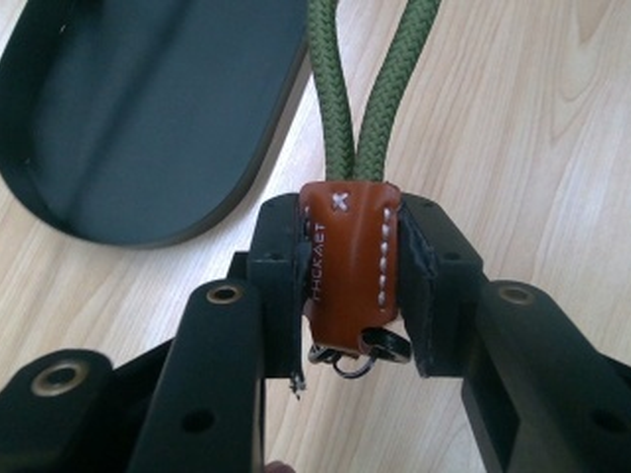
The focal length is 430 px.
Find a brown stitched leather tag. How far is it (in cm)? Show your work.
Pixel: (350, 207)
Endpoints: (350, 182), (350, 353)
Size in the image = 353 - 182 = 171 px
Real size ≈ 3.8 cm
Depth = focal length · real size / size in the image = 430 · 3.8 / 171 = 9.6 cm
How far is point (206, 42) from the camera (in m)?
0.27
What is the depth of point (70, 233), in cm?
23.6
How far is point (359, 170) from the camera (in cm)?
10.1
